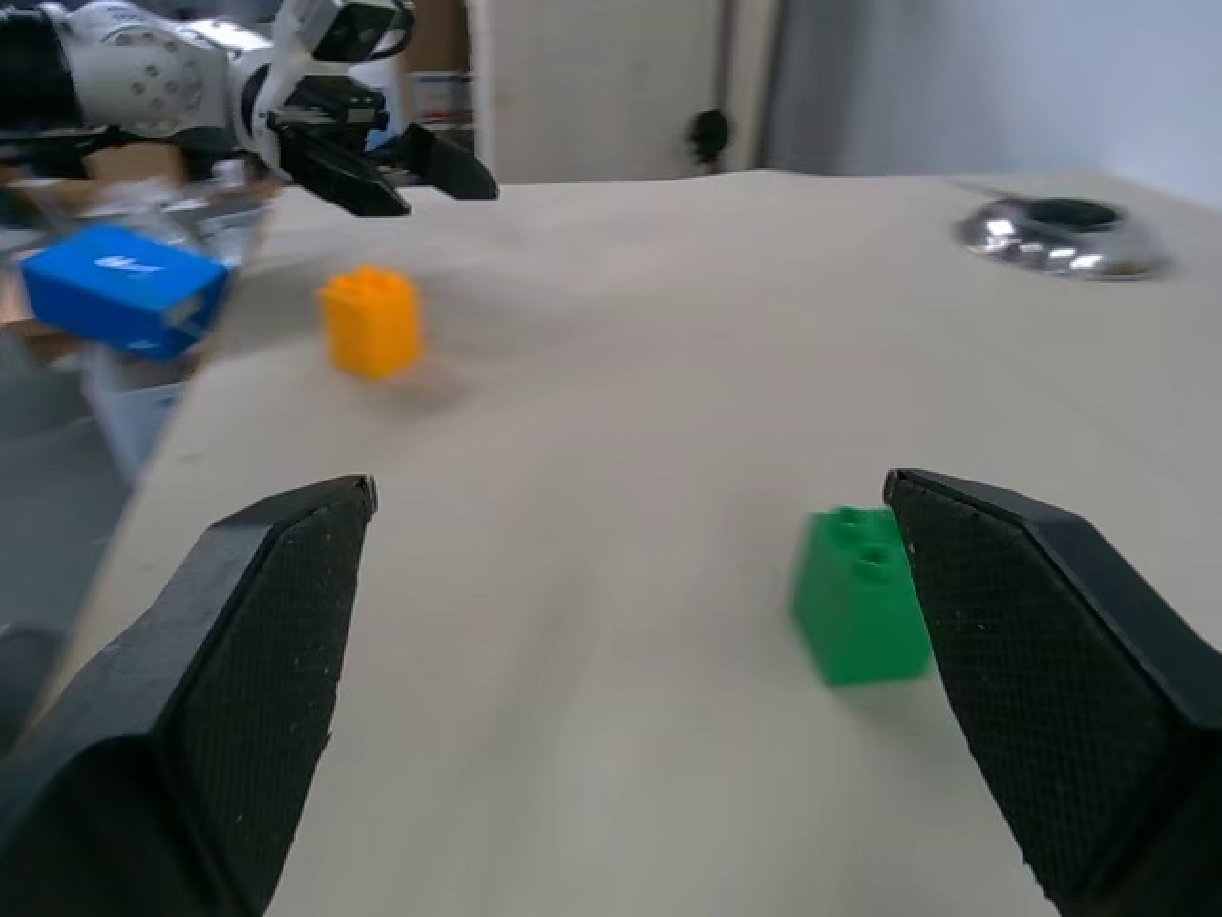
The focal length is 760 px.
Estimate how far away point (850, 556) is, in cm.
19.8
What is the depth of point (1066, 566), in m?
0.068
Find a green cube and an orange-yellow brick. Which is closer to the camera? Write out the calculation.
Green cube: pixel (860, 619), depth ≈ 19.5 cm
Orange-yellow brick: pixel (371, 306), depth ≈ 32.6 cm
Compare the depths: 19.5 < 32.6
Closer: green cube
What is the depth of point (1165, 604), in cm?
6.4
